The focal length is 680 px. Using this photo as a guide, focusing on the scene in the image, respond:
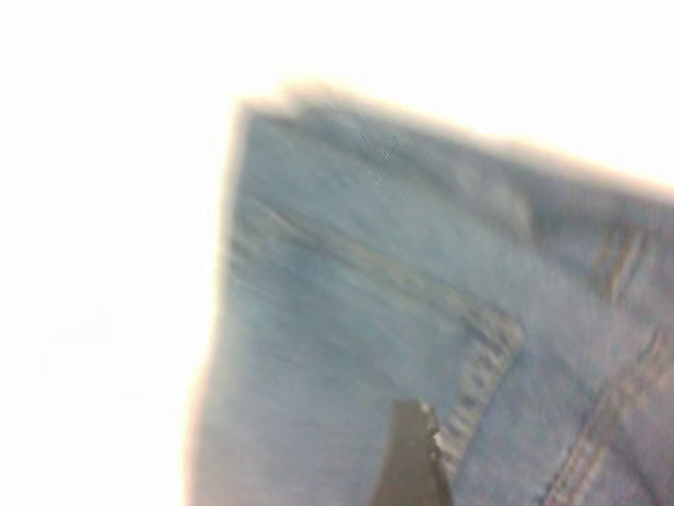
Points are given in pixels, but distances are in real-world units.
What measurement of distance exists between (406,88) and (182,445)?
7.87 inches

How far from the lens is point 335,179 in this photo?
11.76 inches

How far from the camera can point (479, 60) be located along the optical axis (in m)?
0.28

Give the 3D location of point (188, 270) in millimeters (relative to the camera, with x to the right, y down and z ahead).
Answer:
(-71, 9, 325)

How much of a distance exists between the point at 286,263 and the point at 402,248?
5.4 centimetres

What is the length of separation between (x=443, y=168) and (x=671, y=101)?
8.8 cm

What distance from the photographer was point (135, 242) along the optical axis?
0.33 meters

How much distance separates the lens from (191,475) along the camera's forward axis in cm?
33.3

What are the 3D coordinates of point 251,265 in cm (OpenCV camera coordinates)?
(-4.0, 0.6, 31.5)

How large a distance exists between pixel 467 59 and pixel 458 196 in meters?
0.06

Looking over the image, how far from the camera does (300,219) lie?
30.6 centimetres

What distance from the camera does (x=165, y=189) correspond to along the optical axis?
323mm

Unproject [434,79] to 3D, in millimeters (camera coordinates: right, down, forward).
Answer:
(40, -71, 282)

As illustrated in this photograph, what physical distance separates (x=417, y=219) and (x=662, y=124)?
10.0 centimetres

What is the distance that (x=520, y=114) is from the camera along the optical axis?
275 millimetres

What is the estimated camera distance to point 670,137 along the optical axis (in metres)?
0.26

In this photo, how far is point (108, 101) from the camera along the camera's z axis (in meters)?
0.33

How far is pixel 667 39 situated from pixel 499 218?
0.09 metres
